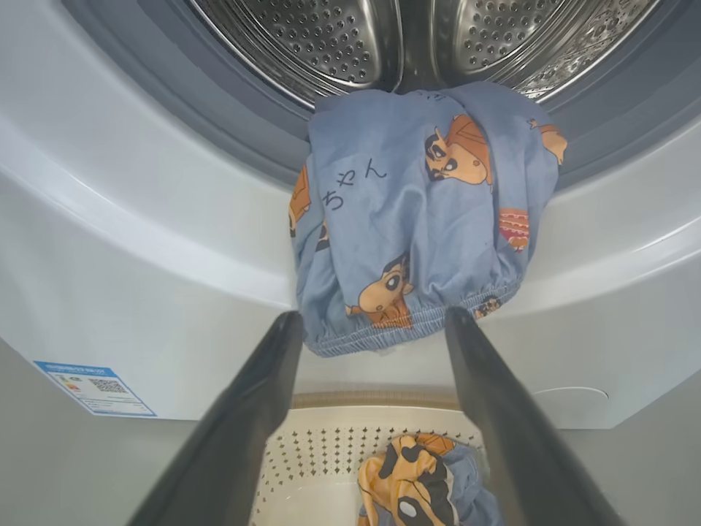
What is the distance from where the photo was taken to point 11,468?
0.364m

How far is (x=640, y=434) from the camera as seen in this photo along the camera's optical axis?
0.394 metres

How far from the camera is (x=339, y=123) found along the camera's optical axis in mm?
183

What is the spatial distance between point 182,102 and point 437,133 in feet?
0.398

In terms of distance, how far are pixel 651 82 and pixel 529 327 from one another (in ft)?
0.528

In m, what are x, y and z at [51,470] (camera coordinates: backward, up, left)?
(-0.365, -0.201, 0.289)

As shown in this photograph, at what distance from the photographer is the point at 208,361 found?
294 millimetres

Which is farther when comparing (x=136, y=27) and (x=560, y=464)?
(x=136, y=27)

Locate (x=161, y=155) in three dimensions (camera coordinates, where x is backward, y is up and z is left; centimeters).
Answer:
(-18.9, 5.4, 9.5)

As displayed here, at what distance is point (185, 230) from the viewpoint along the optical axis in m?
0.219

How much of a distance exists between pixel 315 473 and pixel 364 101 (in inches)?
12.93

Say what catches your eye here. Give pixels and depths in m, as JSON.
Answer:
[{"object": "steel drum", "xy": [355, 36], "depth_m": 0.412}, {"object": "blue label", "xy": [96, 387], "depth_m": 0.333}]

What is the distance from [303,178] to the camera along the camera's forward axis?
0.605 ft

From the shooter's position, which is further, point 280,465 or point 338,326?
point 280,465

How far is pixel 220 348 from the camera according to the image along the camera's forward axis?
10.98 inches

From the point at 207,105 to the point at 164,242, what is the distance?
9.1cm

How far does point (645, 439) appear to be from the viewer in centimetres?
39.1
